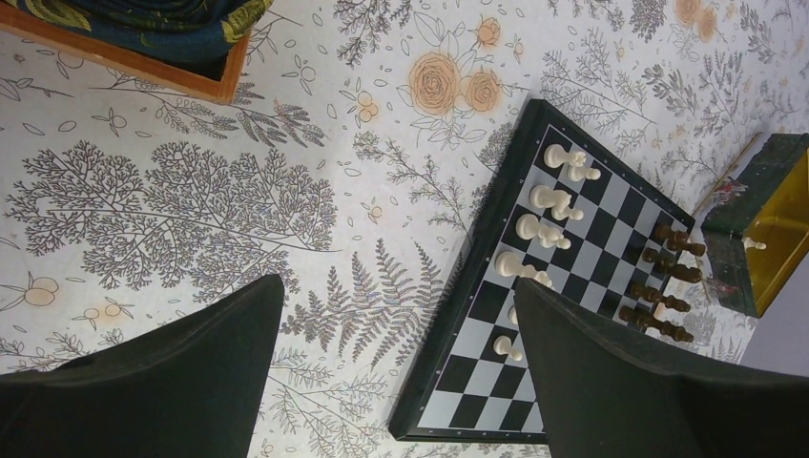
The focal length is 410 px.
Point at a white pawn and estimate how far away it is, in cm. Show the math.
Pixel: (577, 172)
Endpoints: (568, 174), (600, 174)
Size in the image = 600 - 568 = 32 px
True size ≈ 2.4 cm
Distance = focal length × true size / size in the image = 410 × 2.4 / 32 = 30.8 cm
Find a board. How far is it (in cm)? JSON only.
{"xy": [467, 398], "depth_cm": 34.0}
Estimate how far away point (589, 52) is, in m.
0.330
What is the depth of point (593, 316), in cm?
10.4
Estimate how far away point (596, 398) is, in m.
0.088
